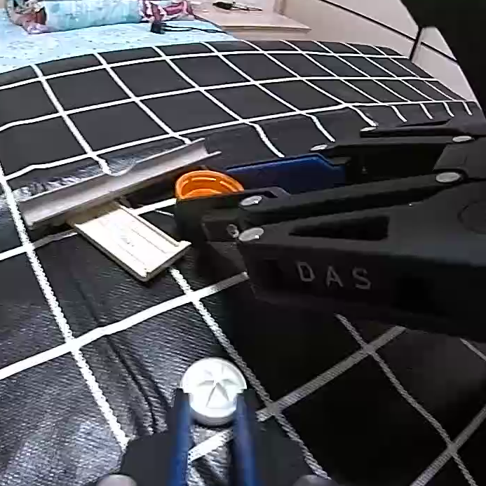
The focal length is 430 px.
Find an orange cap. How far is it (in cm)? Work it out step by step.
Position in the image: (200, 183)
Endpoints: (174, 186), (235, 179)
Size in pixels = √((235 − 174)² + (186 − 179)²) = 61 px
Physical size ≈ 2.8 cm
Depth = focal length × physical size ÷ size in pixels = 430 × 2.8 ÷ 61 = 19.7 cm
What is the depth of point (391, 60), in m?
0.410
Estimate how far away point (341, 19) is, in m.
1.672
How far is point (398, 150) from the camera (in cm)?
14.4
